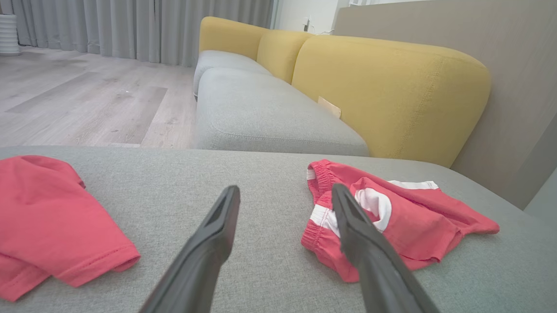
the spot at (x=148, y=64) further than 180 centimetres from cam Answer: Yes
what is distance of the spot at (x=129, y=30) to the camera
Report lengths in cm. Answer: 312.0 centimetres
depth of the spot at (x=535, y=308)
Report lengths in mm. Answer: 252 millimetres
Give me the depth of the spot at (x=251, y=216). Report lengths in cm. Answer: 28.9 centimetres
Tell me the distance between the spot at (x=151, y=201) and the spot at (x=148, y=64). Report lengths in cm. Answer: 347.4 centimetres
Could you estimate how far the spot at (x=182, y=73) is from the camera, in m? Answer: 3.007 metres
